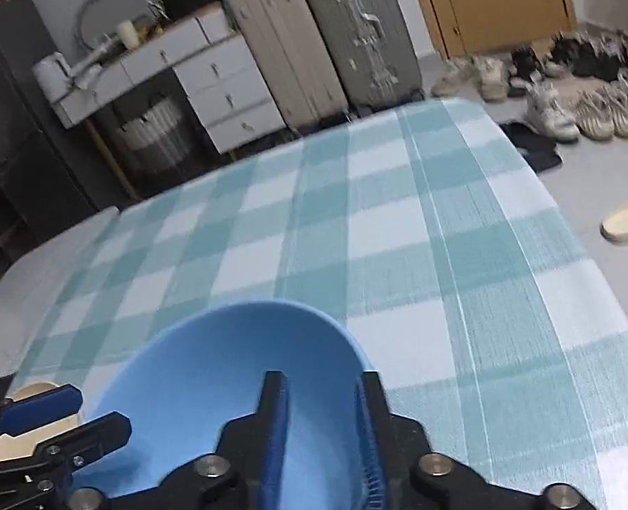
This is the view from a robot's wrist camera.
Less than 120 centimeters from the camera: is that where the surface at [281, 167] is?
Yep
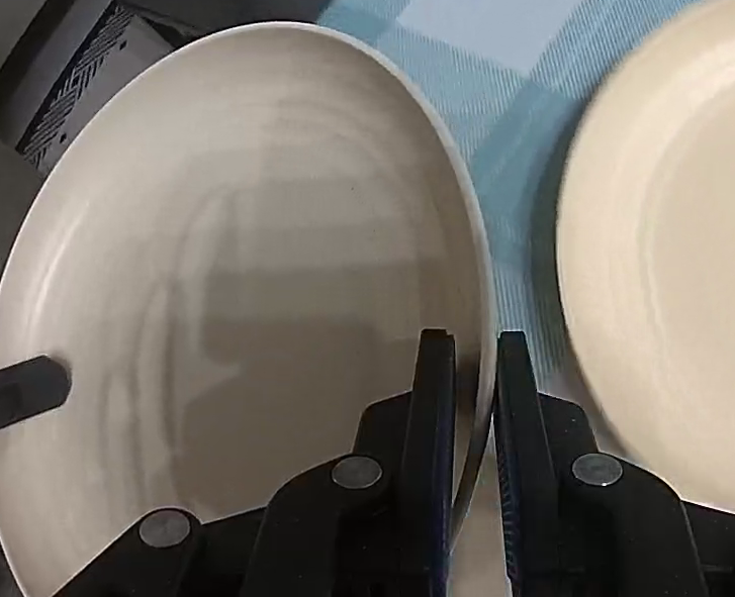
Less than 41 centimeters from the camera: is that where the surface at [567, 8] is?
Yep
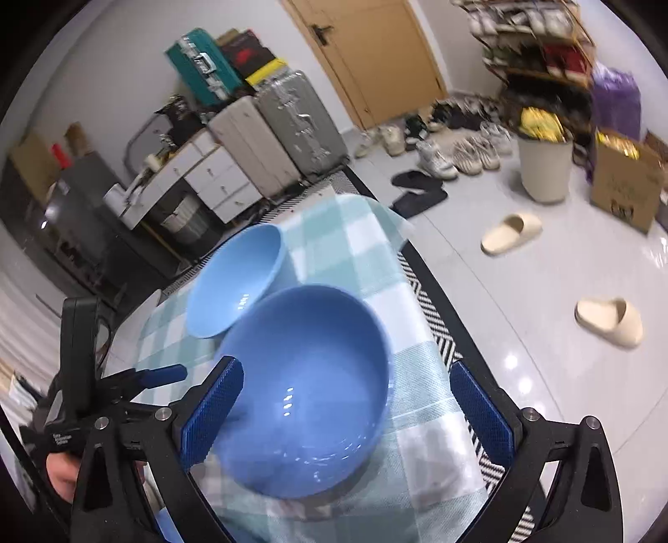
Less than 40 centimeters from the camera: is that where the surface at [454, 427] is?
Yep
